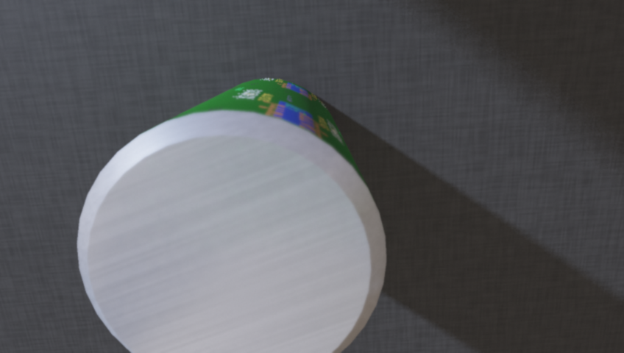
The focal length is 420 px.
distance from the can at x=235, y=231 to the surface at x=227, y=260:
0.7cm
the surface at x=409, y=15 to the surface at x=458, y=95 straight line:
4.4cm
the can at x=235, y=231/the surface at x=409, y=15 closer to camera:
the can at x=235, y=231
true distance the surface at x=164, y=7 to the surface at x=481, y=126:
15.7cm
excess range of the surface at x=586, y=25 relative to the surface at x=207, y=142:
11.3cm
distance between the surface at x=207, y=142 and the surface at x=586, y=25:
19.4cm
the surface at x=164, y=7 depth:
18.5cm
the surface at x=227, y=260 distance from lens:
8.6cm
